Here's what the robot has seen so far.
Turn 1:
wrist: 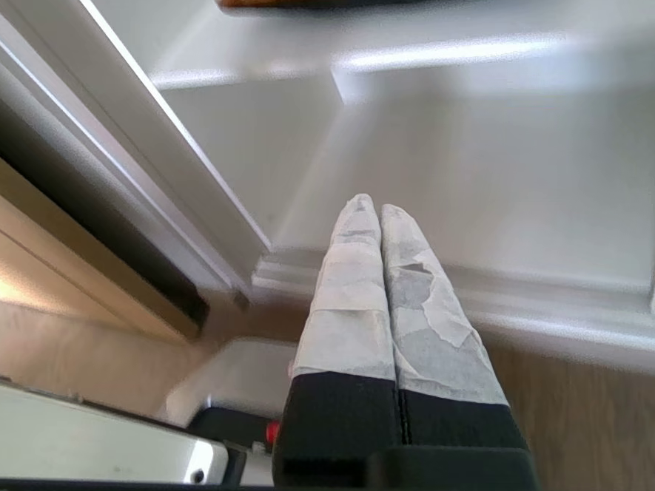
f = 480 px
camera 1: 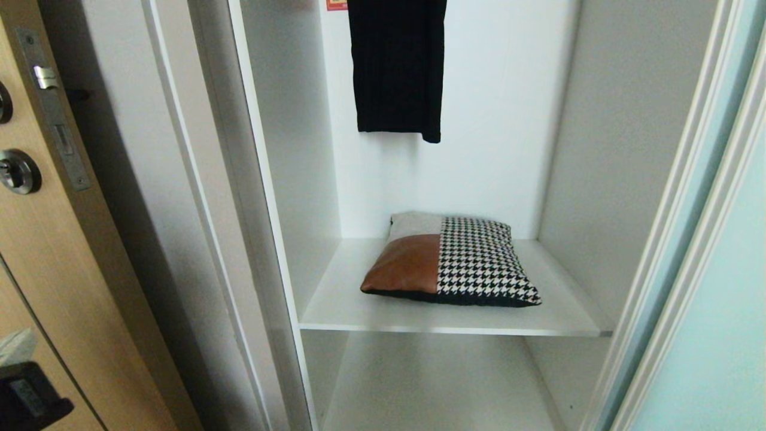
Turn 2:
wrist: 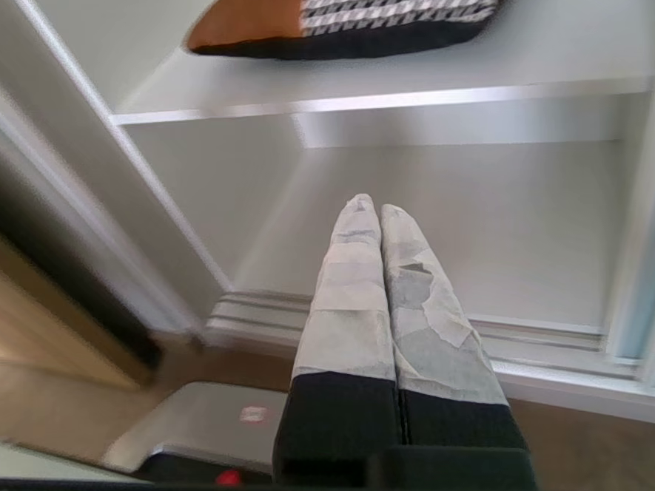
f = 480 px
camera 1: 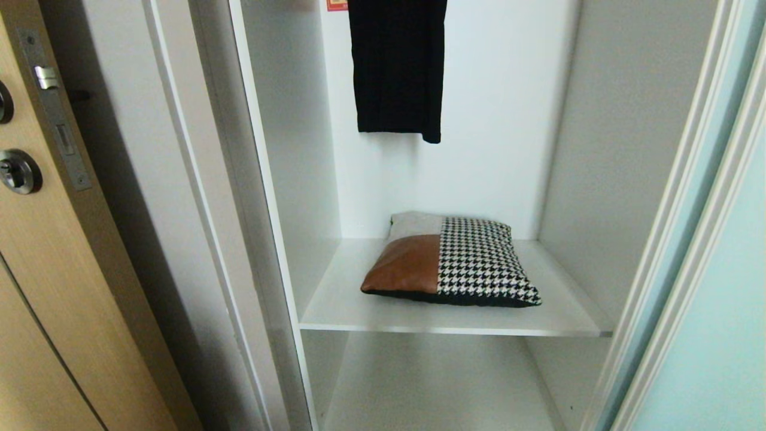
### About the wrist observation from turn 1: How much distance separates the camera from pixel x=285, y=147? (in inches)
About 43.8 inches.

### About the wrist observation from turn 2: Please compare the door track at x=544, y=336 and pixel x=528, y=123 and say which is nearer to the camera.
The door track at x=544, y=336.

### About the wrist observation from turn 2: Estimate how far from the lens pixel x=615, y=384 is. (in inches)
About 28.3 inches.

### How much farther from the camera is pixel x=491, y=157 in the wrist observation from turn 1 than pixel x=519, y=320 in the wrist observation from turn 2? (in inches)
7.0 inches.

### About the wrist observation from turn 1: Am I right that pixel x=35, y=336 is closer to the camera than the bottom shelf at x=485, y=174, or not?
No.

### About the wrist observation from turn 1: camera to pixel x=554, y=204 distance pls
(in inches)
About 34.9 inches.

